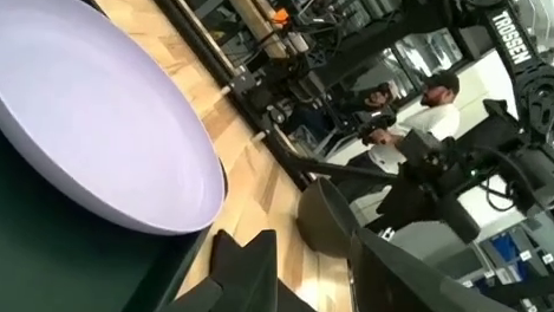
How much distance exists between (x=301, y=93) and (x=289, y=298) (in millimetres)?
407

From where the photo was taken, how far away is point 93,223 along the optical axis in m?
0.28

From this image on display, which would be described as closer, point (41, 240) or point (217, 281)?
point (217, 281)

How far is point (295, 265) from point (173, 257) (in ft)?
0.85

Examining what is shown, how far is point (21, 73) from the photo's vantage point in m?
0.30

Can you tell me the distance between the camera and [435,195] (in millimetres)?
505

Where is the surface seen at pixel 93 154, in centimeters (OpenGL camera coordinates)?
(-15.2, 0.1, -32.1)

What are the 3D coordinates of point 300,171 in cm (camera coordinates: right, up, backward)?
(5.0, -3.5, -81.0)

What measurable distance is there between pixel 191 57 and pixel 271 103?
0.557 feet

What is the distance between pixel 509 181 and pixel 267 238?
1.556 feet

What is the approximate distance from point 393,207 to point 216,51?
470 millimetres

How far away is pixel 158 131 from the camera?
0.43m

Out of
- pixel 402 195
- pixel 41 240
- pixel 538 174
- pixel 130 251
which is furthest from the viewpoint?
pixel 402 195

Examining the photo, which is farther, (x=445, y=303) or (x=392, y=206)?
(x=392, y=206)

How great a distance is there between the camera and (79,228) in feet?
0.87

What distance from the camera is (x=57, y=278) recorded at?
0.749ft

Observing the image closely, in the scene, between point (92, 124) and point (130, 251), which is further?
point (92, 124)

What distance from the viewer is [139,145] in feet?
1.27

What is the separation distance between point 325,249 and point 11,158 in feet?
1.58

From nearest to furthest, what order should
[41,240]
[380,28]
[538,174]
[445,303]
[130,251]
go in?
[445,303] → [41,240] → [130,251] → [538,174] → [380,28]

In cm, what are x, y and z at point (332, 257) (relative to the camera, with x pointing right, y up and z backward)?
(9.7, -17.6, -65.4)

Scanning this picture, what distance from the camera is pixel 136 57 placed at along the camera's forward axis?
431 millimetres

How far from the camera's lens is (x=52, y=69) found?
336mm
